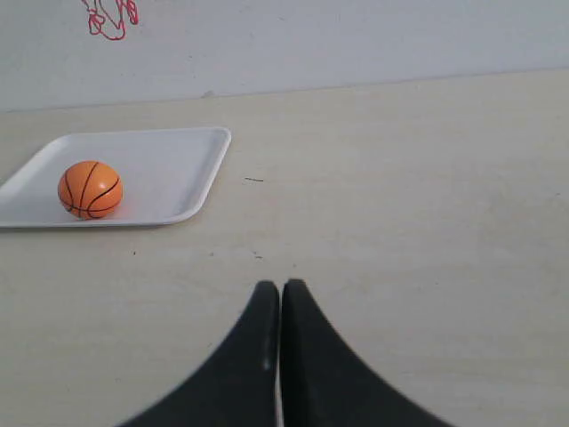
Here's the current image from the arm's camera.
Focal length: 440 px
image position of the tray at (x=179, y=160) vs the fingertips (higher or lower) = higher
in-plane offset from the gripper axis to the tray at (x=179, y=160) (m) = 0.122 to the left, then 0.074 down
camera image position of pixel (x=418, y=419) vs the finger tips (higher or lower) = lower
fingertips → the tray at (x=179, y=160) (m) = 0.442
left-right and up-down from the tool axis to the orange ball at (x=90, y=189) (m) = 0.181 to the left, then 0.069 down
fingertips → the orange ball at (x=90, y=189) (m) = 0.357
